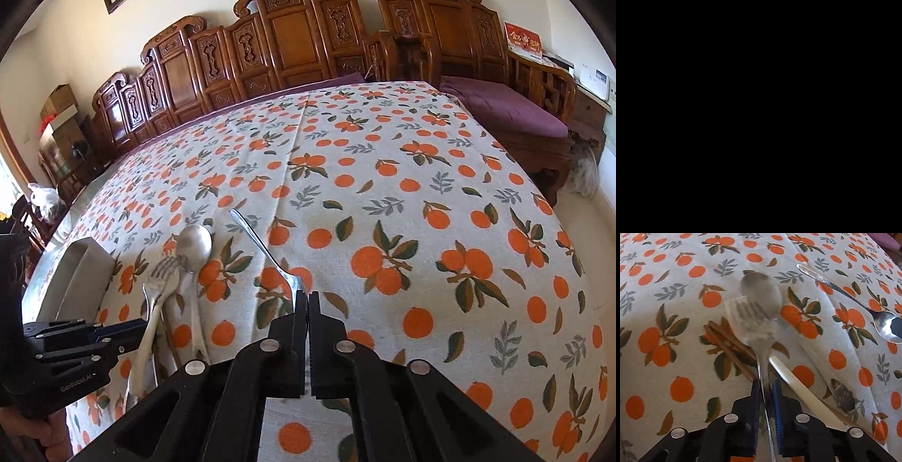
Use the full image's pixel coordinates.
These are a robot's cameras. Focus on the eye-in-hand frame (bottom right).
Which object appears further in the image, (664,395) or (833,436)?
(664,395)

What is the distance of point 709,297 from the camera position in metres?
0.17

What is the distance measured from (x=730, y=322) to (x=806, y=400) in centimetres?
9.4

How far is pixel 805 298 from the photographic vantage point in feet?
0.61

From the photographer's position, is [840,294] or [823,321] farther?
[840,294]

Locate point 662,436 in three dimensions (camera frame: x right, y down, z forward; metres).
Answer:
(-0.079, 0.071, 0.107)

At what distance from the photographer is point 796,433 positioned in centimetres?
7.1

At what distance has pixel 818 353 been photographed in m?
0.16

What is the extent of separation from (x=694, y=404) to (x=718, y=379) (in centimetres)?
2.9

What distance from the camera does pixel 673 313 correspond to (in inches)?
6.13

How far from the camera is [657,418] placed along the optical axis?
0.11 meters

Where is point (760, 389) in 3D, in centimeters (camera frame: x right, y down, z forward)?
(0.0, 2.8, 11.4)

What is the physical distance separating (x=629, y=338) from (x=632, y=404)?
0.218 ft

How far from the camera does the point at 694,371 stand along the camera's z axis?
0.443 ft

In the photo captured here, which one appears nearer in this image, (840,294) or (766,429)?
(766,429)

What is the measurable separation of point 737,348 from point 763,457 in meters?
0.09

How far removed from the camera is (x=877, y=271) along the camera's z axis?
254mm
